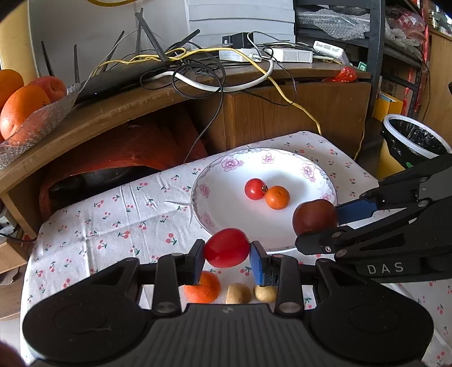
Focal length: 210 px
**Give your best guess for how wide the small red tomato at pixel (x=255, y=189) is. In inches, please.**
1.1 inches or so.

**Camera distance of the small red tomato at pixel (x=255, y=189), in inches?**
Roughly 10.6 inches.

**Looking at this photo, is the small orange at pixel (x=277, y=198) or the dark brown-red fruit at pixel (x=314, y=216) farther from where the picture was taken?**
The more distant is the small orange.

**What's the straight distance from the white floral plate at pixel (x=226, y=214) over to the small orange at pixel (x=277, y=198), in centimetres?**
My estimate is 6.8 centimetres.

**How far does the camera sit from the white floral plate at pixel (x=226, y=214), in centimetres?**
That's 26.5 centimetres.

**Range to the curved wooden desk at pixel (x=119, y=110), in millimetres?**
Approximately 228 millimetres.

